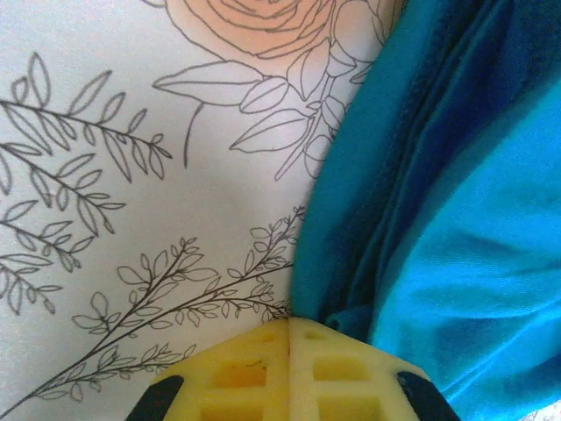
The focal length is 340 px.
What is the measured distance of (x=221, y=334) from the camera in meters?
0.08

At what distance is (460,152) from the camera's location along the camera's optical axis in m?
0.09

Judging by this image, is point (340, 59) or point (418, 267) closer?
point (340, 59)

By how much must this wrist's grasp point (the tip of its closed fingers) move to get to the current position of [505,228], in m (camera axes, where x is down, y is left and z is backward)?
(-0.029, -0.072, -0.018)

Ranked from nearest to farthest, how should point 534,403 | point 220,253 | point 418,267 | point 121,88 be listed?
point 121,88
point 220,253
point 418,267
point 534,403

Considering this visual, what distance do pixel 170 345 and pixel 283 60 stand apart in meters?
0.07

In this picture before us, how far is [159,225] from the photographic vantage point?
0.07 meters

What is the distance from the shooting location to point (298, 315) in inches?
3.60

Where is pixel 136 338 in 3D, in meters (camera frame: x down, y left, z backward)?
(0.027, 0.031, -0.071)

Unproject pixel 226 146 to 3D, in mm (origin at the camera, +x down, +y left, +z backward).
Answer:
(-12, 11, -66)

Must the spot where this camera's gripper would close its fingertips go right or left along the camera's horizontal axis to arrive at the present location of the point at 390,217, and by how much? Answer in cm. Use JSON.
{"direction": "right", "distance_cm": 2.7}

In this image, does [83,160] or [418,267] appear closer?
[83,160]

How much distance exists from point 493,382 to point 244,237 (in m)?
0.17

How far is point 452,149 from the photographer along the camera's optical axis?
8.9 cm

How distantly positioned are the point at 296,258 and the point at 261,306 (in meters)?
0.01

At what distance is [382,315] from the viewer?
0.313 feet

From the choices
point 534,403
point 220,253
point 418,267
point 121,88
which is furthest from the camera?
point 534,403

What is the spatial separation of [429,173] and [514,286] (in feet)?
0.23

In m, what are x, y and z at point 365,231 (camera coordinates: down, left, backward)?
(0.006, -0.022, -0.091)

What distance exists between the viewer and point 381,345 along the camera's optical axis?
101 millimetres

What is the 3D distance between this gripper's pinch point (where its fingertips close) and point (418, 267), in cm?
4.2

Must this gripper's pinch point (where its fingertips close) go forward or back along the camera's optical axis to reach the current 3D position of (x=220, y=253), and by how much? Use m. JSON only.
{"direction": "back", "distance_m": 0.020}

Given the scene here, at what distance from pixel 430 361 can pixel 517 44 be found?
3.94 inches

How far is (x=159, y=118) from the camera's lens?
2.28 inches

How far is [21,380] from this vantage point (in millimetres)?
62

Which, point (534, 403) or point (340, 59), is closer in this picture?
point (340, 59)

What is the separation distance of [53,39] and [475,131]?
0.09 meters
